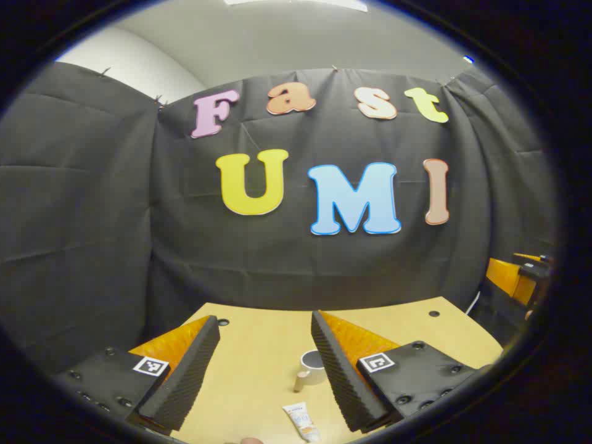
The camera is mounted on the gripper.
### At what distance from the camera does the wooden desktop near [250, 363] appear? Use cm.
Depth: 38.2cm.

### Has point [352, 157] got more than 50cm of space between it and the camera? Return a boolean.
true

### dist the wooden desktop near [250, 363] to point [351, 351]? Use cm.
They're about 48.3cm apart.

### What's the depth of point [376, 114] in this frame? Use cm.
Point [376, 114] sits about 66.6cm away.

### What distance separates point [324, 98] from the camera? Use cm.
It's about 69.7cm away.

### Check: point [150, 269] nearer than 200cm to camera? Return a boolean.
true

